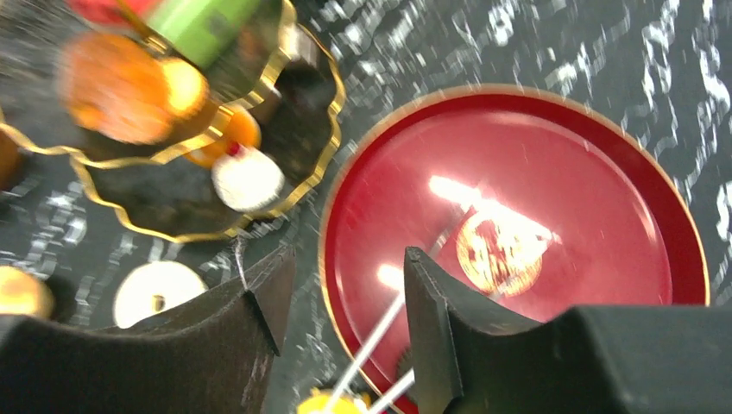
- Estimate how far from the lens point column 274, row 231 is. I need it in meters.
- approx. 0.341 m
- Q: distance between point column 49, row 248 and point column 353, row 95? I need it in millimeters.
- approx. 324 mm
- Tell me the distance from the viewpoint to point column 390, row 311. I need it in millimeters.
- approx. 309 mm
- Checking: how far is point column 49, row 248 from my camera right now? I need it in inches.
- approx. 13.6 in
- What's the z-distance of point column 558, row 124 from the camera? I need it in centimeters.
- approx. 35.3 cm
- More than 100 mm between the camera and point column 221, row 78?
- yes
